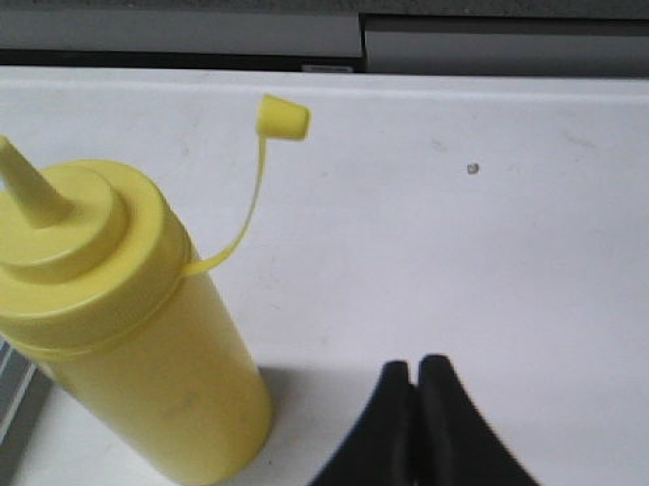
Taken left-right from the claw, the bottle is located 3.5 inches to the left.
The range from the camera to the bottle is 7.2 inches.
